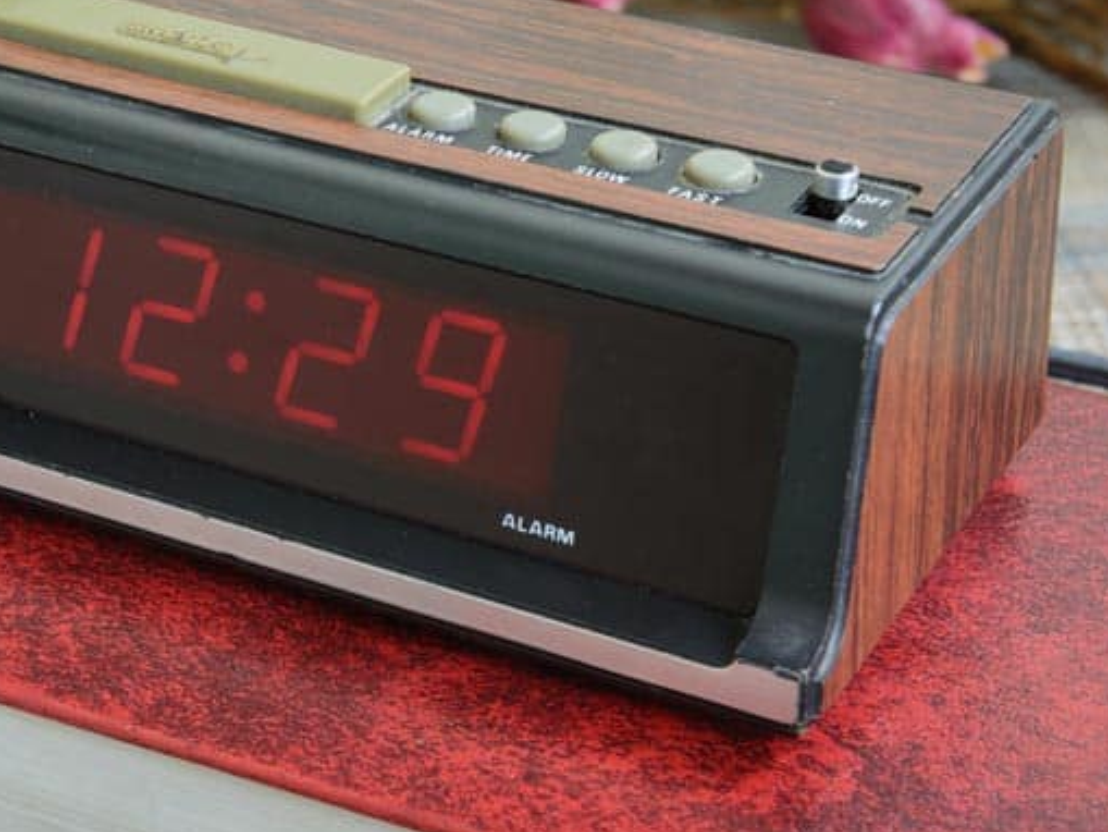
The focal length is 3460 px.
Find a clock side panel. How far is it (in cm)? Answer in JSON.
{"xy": [952, 399], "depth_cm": 47.4}
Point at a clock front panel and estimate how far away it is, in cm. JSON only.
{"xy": [349, 364], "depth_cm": 48.1}
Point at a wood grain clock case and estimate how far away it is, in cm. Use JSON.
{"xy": [442, 297], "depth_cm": 47.2}
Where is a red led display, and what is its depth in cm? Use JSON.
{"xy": [255, 336], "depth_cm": 48.6}
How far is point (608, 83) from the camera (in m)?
0.496
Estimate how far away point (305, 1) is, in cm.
52.1
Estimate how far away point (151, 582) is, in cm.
49.2
